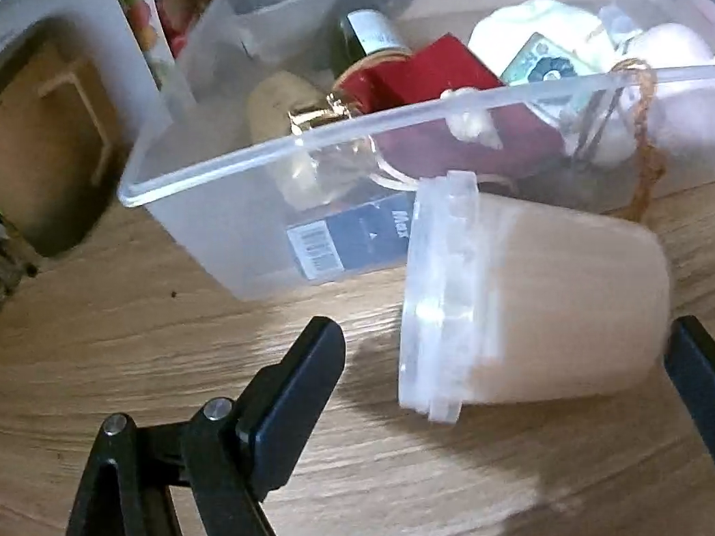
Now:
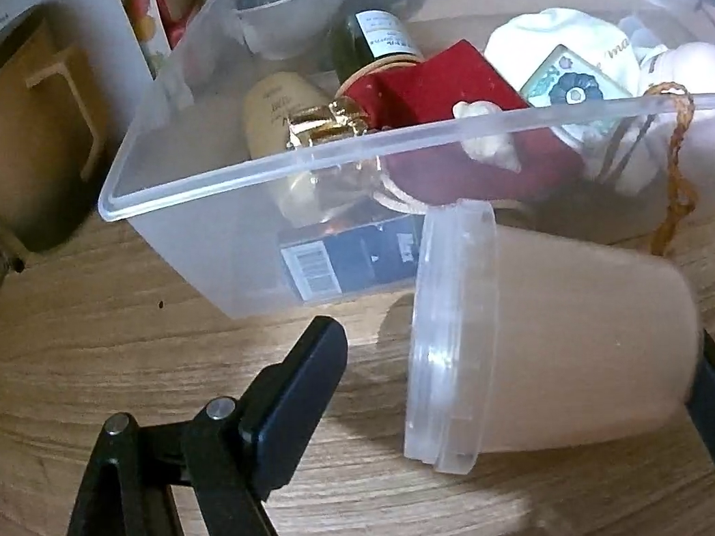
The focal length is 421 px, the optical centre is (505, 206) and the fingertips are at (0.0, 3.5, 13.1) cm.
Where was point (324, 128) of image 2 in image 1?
[323, 117]
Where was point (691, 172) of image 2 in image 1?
[667, 144]
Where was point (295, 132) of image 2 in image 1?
[296, 122]
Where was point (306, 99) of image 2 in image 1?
[305, 94]
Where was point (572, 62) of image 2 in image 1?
[548, 48]
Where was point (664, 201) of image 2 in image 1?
[637, 169]
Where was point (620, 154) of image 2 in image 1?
[594, 128]
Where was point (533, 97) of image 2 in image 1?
[513, 81]
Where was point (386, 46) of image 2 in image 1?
[377, 43]
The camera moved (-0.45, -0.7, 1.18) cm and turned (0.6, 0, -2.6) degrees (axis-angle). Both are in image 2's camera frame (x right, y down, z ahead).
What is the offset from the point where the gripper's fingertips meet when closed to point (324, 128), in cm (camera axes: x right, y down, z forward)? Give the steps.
Same point in image 1: (323, 117)
Lens distortion: too large to triangulate
Depth ~ 11.9 cm
Right of the camera ~ -5.5 cm
Down from the camera ~ -2.4 cm
From the fingertips = (right, down, depth) - fingertips = (-5.5, -2.4, 11.9) - (0.0, 3.5, 13.1) = (-5.5, -5.9, -1.2) cm
Between the fingers? no
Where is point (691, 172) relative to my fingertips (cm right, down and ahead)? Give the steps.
Same point in image 1: (667, 144)
Lens distortion: too large to triangulate
Depth ~ 13.9 cm
Right of the camera ~ 6.6 cm
Down from the camera ~ -1.2 cm
From the fingertips = (right, down, depth) - fingertips = (6.6, -1.2, 13.9) - (0.0, 3.5, 13.1) = (6.6, -4.7, 0.8) cm
Between the fingers? no
